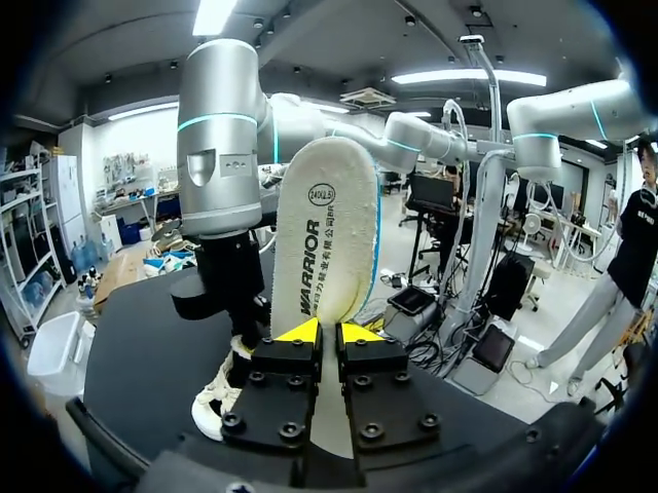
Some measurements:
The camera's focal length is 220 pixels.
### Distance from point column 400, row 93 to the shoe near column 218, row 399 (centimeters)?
It comes to 588.6 cm.

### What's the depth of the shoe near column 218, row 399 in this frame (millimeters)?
I'd estimate 207 mm.

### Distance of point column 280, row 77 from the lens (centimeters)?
That's 372.5 cm.

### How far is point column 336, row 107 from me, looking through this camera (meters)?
It's roughly 5.024 m from the lens.

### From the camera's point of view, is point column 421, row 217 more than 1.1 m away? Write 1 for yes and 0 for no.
1

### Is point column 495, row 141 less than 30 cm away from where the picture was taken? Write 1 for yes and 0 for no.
0

